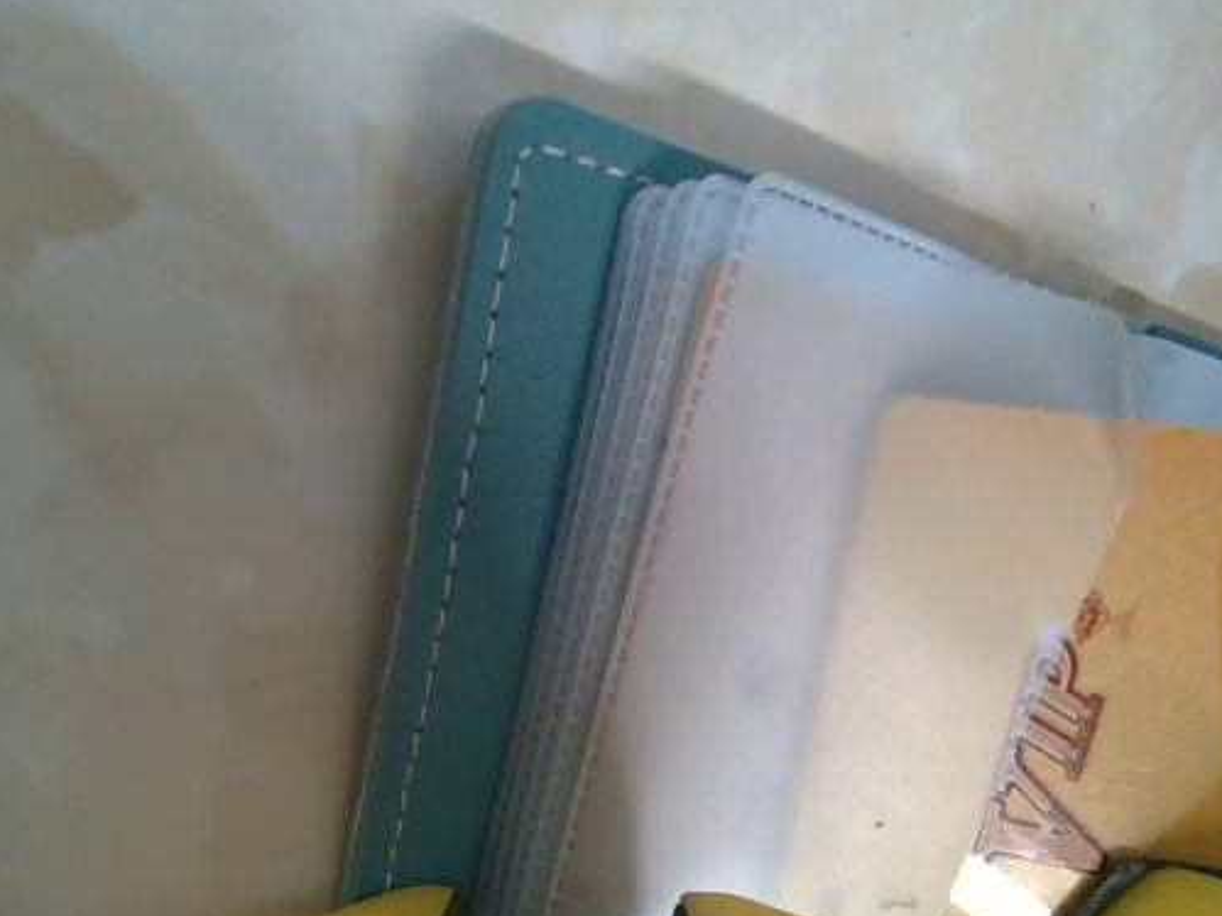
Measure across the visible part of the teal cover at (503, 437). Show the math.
True span: about 6.6 cm
Edges: (346, 843), (624, 126)
Span in the image = sqrt((624 - 346)^2 + (843 - 126)^2) = 769 px
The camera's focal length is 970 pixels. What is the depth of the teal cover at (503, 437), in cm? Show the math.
Distance = focal length * true span / span in the image = 970 * 6.6 / 769 = 8.3 cm
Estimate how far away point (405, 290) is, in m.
0.08
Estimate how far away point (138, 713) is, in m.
0.07
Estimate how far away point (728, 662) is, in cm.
9.0
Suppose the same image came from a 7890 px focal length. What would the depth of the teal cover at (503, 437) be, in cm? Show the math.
Distance = focal length * true span / span in the image = 7890 * 6.6 / 769 = 67.7 cm
